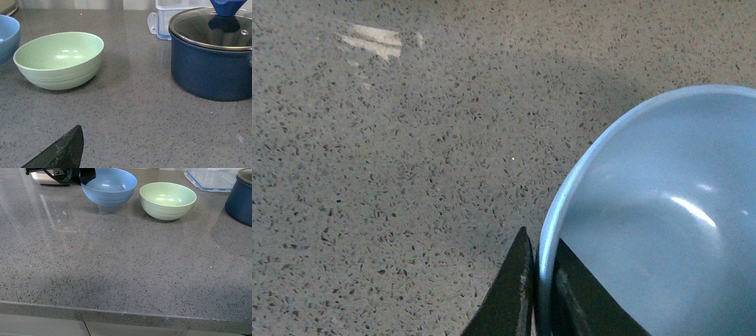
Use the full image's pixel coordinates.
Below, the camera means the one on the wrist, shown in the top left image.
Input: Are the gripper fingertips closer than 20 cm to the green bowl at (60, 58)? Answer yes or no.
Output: No.
